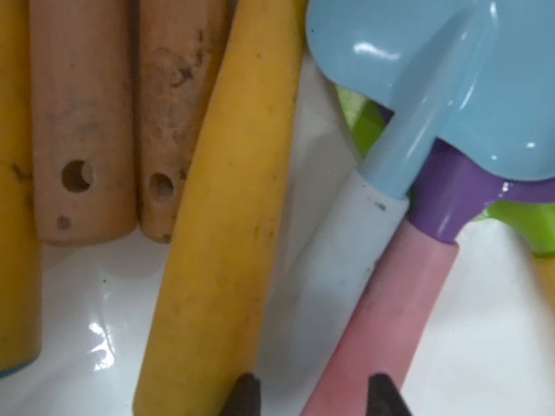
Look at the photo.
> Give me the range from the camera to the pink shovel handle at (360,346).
4.3in
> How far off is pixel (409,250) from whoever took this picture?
4.1in
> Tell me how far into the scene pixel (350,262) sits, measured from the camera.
4.0in
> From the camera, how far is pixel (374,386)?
3.6in
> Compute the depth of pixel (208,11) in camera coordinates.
3.7in
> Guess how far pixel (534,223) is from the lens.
4.3in
